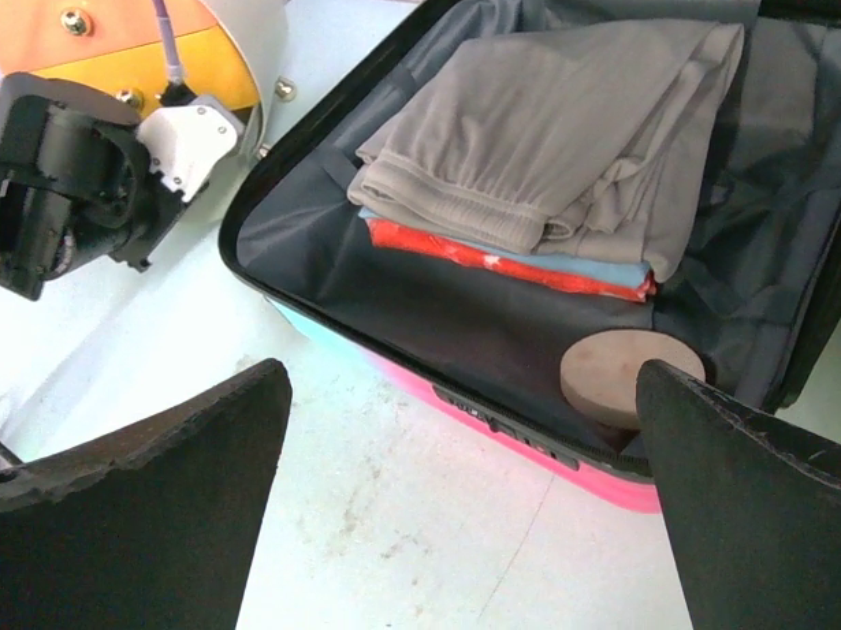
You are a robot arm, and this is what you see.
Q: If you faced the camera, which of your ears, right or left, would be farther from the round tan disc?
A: right
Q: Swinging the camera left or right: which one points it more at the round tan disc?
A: right
